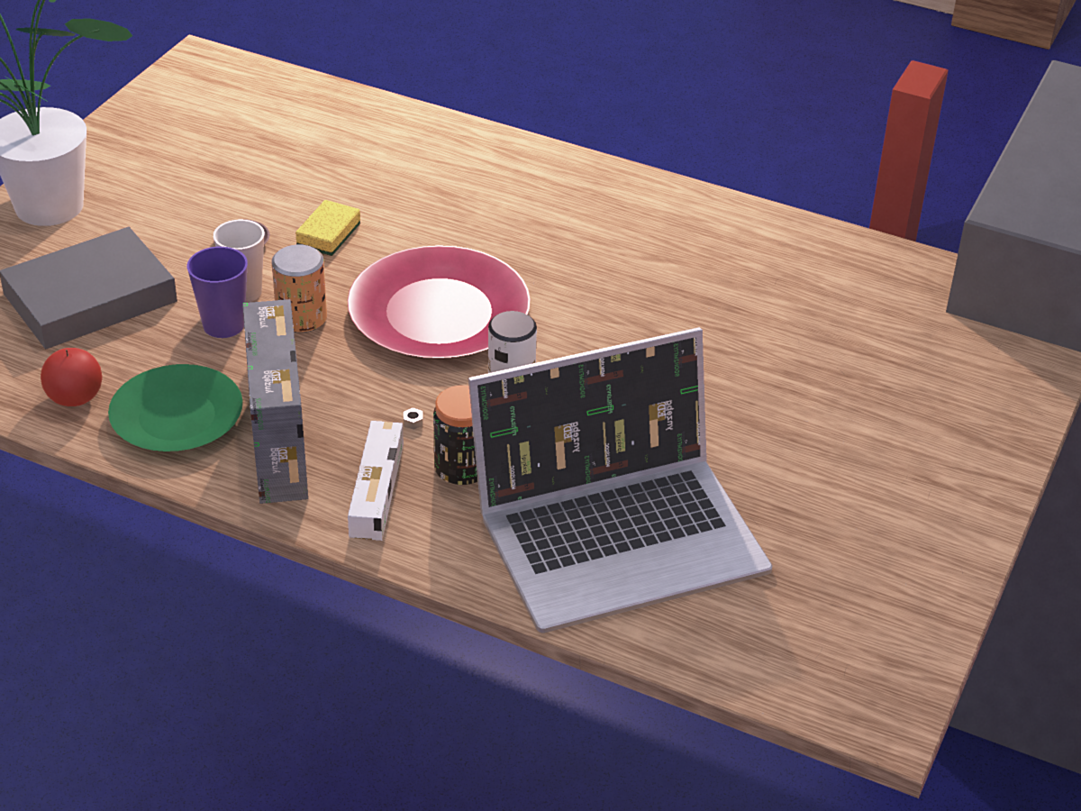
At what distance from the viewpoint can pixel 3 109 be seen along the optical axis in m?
4.792

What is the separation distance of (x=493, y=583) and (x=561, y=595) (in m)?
0.091

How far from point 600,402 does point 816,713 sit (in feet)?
1.615

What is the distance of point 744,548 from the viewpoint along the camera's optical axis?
243.1 cm

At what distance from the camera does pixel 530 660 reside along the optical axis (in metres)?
3.453

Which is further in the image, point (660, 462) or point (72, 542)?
point (72, 542)

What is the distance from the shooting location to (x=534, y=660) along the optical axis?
11.328 ft

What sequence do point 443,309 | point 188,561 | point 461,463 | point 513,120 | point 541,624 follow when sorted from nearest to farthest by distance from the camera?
point 541,624, point 461,463, point 443,309, point 188,561, point 513,120

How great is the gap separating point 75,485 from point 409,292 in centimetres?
123.2

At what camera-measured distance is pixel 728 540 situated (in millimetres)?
2441

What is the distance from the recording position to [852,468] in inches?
101.11

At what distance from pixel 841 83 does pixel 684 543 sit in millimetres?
2815

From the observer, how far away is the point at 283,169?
307.2 centimetres

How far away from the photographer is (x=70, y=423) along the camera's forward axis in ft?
8.518

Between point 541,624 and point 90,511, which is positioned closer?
point 541,624

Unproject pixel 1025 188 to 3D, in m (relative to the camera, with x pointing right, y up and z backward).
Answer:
(0.711, 0.318, -2.786)

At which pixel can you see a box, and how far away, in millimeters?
(275, 401), 2391 millimeters

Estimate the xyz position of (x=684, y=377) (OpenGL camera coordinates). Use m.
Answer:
(0.188, 0.037, -2.487)
